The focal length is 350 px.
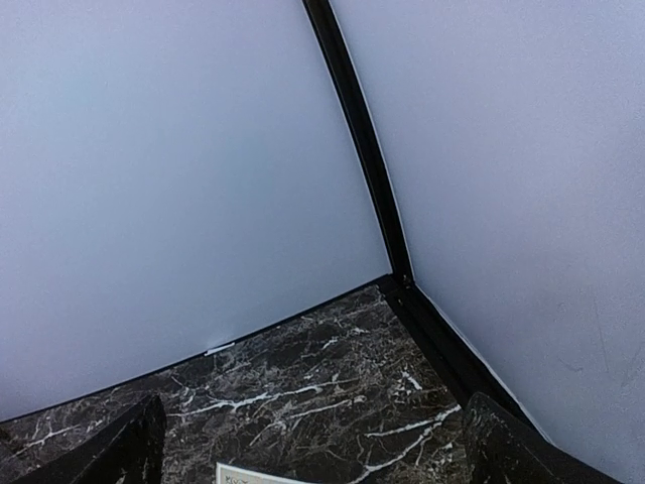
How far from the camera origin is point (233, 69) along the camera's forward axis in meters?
0.461

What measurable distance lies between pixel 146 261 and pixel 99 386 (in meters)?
0.350

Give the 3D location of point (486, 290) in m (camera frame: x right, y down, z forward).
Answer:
(0.193, 0.053, 0.350)

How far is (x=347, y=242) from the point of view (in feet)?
2.002

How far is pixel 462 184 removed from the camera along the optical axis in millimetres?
322

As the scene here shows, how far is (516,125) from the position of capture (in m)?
0.206

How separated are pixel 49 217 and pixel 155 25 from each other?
360 mm

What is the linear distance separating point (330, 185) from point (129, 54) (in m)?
0.385

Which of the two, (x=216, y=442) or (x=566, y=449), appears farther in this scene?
(x=216, y=442)

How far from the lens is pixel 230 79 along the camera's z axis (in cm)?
46.7

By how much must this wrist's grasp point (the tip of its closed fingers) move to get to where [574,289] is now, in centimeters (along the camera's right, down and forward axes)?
(19.1, -1.8, 10.8)

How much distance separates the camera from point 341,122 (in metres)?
0.527

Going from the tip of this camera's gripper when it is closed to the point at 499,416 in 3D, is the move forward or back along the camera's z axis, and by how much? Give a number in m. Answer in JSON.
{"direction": "back", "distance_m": 0.020}

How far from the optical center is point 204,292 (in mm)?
588

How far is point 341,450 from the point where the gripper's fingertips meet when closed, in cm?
32.7

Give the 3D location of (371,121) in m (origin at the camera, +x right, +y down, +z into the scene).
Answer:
(0.090, -0.187, 0.505)

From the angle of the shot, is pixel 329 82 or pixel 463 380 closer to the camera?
pixel 463 380

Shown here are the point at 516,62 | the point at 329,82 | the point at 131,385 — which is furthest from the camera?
the point at 131,385

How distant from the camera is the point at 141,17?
396 millimetres

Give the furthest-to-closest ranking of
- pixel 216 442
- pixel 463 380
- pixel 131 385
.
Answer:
pixel 131 385
pixel 216 442
pixel 463 380

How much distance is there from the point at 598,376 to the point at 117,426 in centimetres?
30.1

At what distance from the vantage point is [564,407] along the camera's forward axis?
238 millimetres

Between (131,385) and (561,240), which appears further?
(131,385)

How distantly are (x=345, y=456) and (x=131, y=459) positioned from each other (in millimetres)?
345

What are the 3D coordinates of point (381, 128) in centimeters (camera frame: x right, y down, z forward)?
(10.0, -16.6, 47.9)

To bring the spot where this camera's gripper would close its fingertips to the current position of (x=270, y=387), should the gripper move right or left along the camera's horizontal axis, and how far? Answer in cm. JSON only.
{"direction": "left", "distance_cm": 6.4}

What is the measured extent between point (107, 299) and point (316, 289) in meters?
0.394
